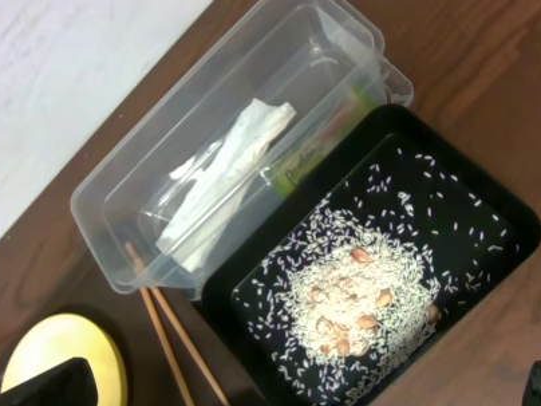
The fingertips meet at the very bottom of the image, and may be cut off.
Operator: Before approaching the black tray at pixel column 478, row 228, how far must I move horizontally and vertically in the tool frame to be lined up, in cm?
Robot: Right: 15.2 centimeters / down: 7.9 centimeters
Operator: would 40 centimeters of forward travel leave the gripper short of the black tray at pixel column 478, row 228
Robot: No
